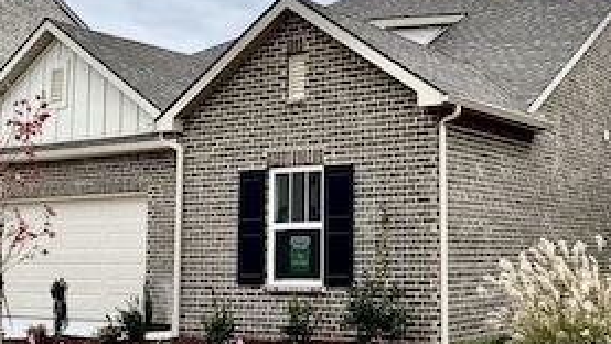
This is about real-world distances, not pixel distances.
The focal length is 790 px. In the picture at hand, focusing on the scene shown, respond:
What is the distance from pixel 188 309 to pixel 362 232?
314 centimetres

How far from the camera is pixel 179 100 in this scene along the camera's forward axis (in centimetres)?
1218

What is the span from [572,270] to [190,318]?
6076mm

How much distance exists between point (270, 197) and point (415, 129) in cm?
241

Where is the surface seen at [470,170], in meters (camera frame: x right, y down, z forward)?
(2.23, -0.01, 10.58)

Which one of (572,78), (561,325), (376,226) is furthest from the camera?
(572,78)

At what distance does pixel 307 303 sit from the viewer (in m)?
10.8

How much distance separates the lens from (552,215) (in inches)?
491

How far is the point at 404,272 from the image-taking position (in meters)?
10.1

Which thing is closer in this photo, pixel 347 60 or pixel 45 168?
pixel 347 60

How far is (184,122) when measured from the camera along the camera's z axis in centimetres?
1250

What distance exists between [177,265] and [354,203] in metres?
3.12

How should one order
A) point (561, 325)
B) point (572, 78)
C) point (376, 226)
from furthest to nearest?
point (572, 78) > point (376, 226) > point (561, 325)

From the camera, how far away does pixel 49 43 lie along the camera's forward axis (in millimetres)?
15395

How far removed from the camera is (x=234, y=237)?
11.6 meters

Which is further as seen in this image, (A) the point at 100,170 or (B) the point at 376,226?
(A) the point at 100,170

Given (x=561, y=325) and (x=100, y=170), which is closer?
(x=561, y=325)

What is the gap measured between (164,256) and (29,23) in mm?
12907

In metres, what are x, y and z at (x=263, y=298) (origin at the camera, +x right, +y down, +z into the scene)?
(-0.58, 1.80, 11.18)

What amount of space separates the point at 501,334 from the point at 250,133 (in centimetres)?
465

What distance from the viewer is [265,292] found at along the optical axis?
1118cm

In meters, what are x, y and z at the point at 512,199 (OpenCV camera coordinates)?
(3.05, 0.41, 11.52)

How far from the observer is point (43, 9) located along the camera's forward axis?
78.0 ft
